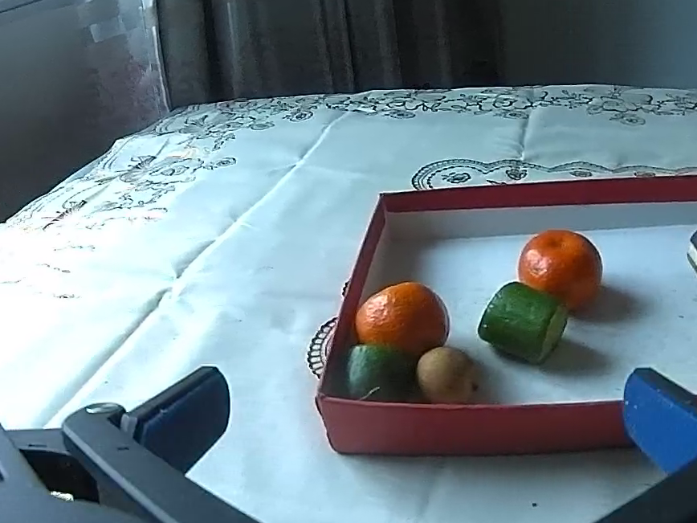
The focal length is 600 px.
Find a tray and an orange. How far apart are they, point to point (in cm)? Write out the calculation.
Tray: at (459, 241), depth ~ 37.8 cm
Orange: at (562, 266), depth ~ 29.3 cm
Gap across the image ~ 4.8 cm
Depth gap = 37.8 - 29.3 = 8.5 cm
Straight-line distance = sqrt(gap across the image**2 + depth gap**2) = sqrt(4.8**2 + 8.5**2) = 9.8 cm
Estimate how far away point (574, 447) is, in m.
0.22
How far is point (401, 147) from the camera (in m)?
0.54
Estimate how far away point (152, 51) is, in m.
0.75
